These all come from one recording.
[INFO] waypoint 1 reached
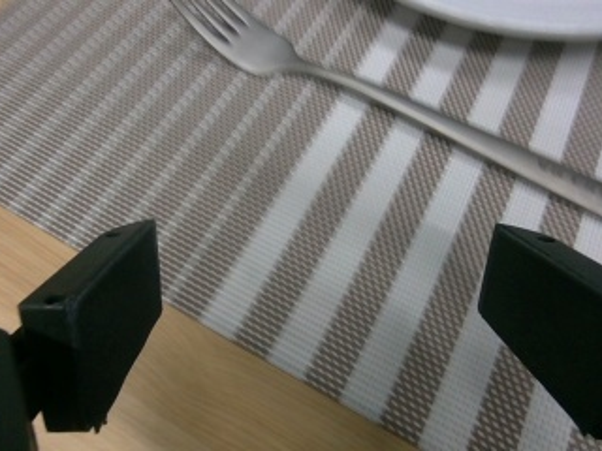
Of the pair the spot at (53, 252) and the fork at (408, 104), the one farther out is the fork at (408, 104).
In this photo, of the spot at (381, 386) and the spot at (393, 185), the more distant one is the spot at (393, 185).
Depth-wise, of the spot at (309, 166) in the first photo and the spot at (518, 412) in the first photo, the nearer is the spot at (518, 412) in the first photo.
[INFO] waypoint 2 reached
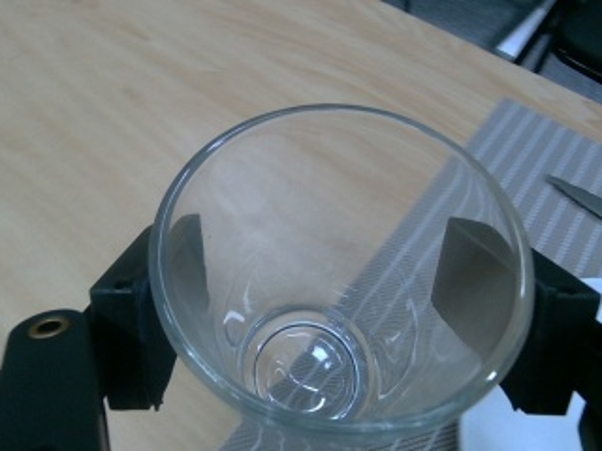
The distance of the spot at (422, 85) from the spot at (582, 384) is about 0.306 meters.
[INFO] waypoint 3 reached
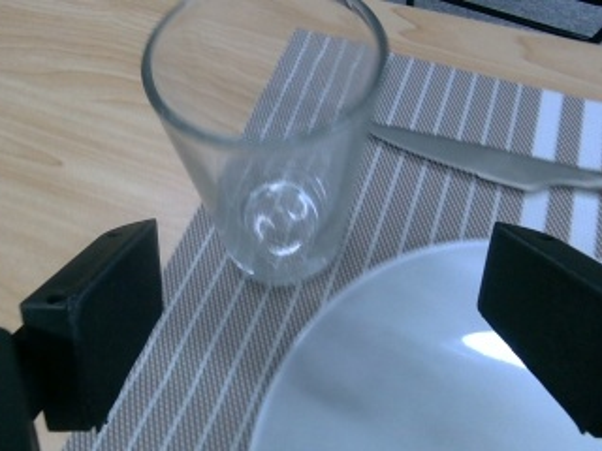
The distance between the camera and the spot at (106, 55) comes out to 0.259 meters.
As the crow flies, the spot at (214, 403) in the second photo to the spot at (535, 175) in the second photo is 0.262 meters.
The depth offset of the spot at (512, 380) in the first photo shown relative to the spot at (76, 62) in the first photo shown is -0.042 meters.
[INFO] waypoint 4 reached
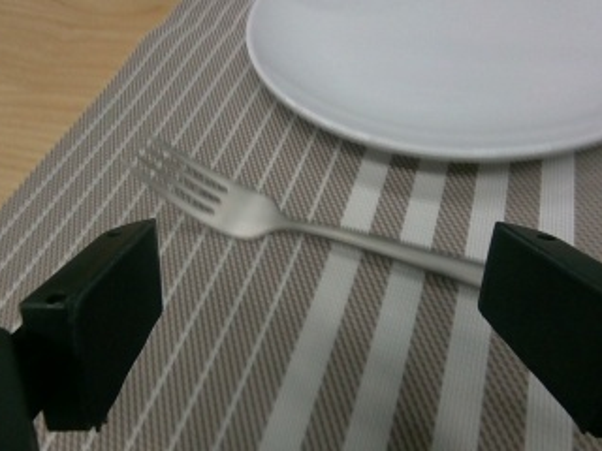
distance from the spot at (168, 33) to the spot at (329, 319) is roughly 0.209 meters
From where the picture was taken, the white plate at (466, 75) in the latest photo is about 0.196 meters away.
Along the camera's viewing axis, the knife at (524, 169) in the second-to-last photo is 0.213 meters out.
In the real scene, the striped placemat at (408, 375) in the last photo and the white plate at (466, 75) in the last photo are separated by 0.142 meters, point to point.
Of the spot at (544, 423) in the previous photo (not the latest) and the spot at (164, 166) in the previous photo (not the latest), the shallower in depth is the spot at (544, 423) in the previous photo (not the latest).
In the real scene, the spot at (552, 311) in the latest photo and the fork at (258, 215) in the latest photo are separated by 0.110 meters, point to point.
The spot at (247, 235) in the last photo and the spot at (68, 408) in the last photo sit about 0.101 meters from each other.
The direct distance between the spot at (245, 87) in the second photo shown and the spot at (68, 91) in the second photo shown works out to 0.136 meters.
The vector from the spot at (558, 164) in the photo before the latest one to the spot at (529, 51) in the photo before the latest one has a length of 0.087 meters.
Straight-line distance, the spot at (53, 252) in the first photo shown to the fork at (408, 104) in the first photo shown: 0.134 meters.
